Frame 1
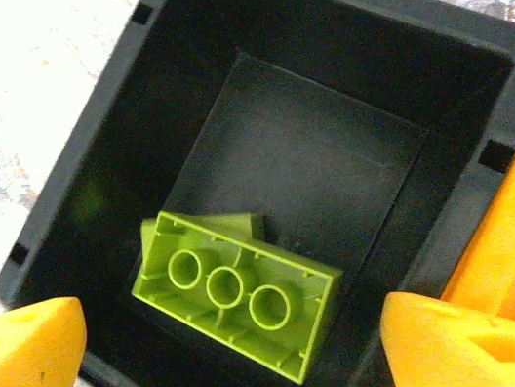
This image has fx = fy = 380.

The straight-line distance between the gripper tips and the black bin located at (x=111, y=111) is seventy-five millimetres.
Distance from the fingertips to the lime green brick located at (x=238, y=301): forty-eight millimetres.
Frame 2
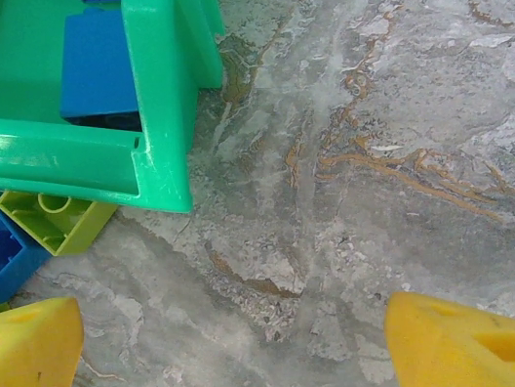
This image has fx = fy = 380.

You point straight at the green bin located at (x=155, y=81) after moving nineteen millimetres to the left and fifty-two millimetres up.
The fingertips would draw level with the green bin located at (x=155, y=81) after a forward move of twenty-three millimetres.
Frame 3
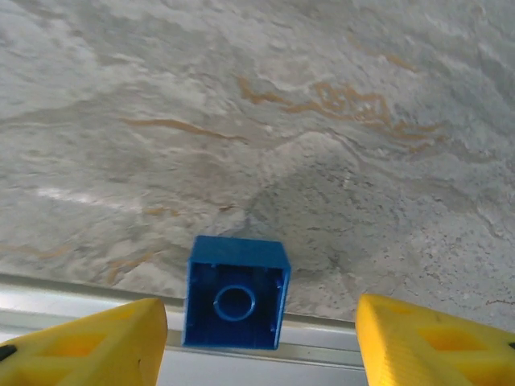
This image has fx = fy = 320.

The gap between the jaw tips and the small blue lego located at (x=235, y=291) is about seventeen millimetres.
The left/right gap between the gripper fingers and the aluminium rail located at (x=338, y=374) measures thirty-five millimetres to the right.
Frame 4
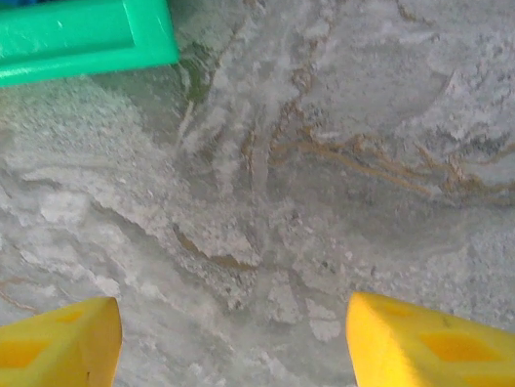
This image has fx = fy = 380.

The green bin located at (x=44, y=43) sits one hundred twenty-seven millimetres from the gripper's fingertips.
